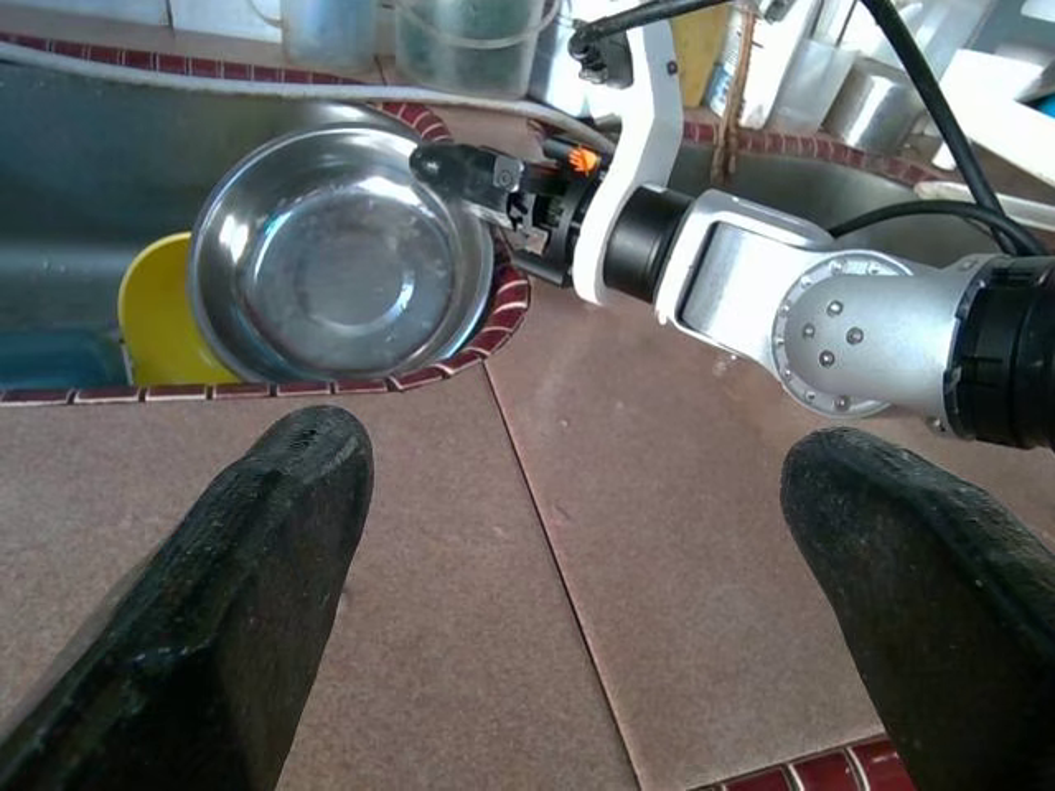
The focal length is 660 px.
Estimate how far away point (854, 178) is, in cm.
66.0
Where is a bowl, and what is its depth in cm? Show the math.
Pixel: (335, 271)
Edge pixels: (188, 287), (479, 224)
Size in pixels = sqrt((479 - 188)^2 + (287 - 224)^2) = 298 px
True size: about 14.4 cm
Depth = focal length * true size / size in pixels = 660 * 14.4 / 298 = 31.9 cm
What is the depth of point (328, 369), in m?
0.325
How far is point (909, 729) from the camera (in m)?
0.072
